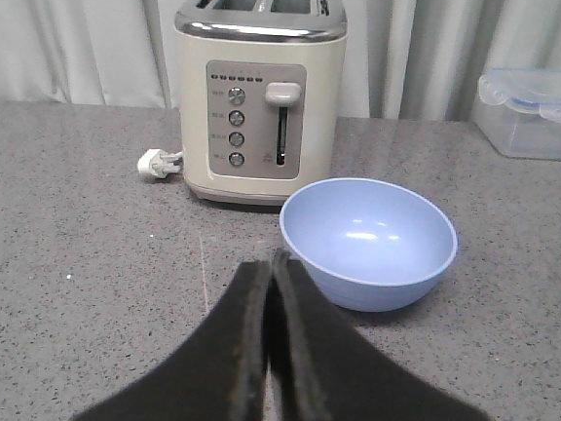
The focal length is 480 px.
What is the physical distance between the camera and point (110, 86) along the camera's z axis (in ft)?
2.15

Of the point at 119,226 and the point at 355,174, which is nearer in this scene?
the point at 119,226

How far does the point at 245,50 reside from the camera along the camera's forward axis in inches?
14.56

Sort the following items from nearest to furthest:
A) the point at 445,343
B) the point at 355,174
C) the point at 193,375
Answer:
the point at 193,375, the point at 445,343, the point at 355,174

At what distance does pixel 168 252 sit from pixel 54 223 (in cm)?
11.7

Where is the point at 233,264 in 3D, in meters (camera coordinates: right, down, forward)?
(-0.040, 0.045, 0.406)

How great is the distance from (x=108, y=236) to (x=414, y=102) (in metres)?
0.47

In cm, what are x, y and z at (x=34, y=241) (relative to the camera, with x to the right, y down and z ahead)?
(-21.5, 2.7, 41.7)

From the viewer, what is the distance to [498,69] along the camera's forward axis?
2.066 ft

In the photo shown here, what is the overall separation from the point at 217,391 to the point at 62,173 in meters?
0.50

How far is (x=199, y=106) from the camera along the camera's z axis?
1.323ft

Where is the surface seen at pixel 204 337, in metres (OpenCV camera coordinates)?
(-0.013, 0.021, 0.082)

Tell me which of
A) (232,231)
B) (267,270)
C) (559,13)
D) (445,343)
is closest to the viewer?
(267,270)

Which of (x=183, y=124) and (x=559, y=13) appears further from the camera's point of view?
(x=559, y=13)

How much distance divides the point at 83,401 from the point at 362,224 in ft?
0.83

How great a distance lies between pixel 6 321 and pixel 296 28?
30.5 centimetres

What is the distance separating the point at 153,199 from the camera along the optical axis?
478mm

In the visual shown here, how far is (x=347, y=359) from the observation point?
0.246 ft

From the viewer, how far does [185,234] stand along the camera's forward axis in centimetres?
43.4

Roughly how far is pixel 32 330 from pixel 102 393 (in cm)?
7.9

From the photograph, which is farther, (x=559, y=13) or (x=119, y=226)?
(x=559, y=13)

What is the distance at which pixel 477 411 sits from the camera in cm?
6.4

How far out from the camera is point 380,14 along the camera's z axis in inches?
23.86
